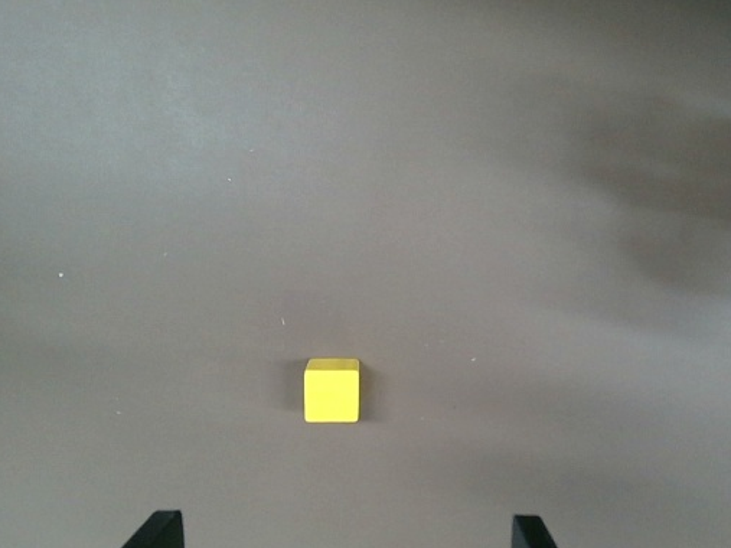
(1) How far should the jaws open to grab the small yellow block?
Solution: 4.9 cm.
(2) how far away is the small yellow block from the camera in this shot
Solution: 51.0 cm.
